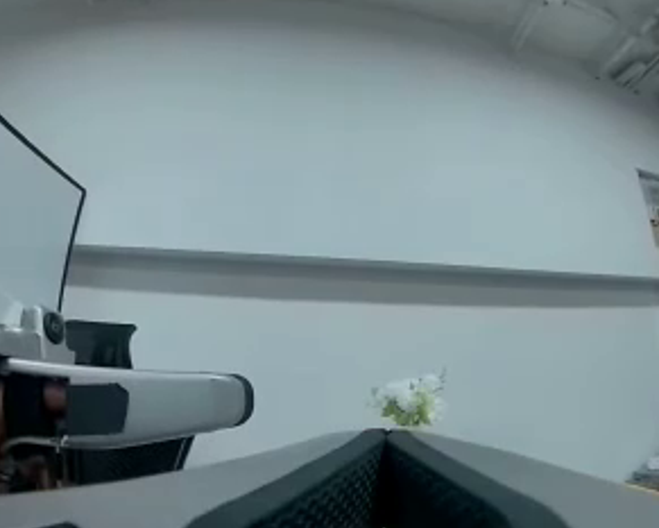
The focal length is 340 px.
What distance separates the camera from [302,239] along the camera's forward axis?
53.42 inches

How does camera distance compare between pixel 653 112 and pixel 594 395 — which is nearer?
pixel 594 395

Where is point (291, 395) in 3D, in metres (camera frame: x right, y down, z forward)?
(-0.162, 0.518, 1.325)

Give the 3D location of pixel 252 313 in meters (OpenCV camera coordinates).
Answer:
(-0.316, 0.202, 1.405)

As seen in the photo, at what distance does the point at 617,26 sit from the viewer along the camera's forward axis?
1412 millimetres

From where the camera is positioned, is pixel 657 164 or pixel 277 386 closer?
pixel 277 386

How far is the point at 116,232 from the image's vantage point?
132.9cm

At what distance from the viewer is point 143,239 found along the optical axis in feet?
4.353

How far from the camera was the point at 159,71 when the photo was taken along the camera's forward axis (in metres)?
1.564

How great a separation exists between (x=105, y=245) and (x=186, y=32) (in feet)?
3.988

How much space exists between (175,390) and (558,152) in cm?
207.0

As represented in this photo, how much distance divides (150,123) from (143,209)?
434 mm

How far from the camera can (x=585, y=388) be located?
4.500 ft

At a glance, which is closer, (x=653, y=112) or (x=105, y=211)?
(x=105, y=211)

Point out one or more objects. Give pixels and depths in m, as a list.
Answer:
- flowers [408,397]: 0.634 m

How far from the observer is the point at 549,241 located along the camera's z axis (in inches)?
56.00

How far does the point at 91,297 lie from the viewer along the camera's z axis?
1374mm

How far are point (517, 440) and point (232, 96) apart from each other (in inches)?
81.63
